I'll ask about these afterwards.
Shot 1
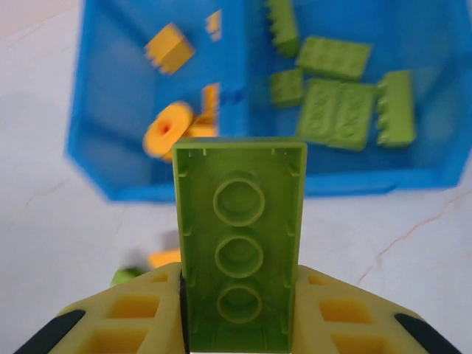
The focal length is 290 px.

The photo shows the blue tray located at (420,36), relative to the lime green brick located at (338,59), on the right.
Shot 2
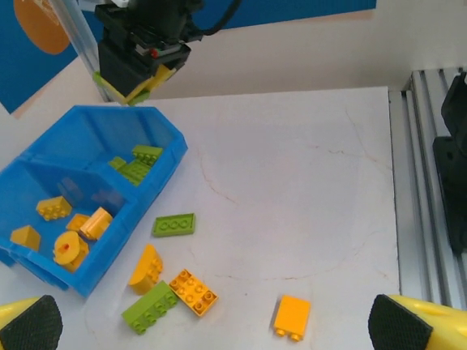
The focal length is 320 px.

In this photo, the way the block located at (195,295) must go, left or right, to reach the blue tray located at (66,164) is left.
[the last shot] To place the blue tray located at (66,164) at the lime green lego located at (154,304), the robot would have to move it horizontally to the right in the image.
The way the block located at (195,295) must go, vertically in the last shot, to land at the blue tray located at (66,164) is up.
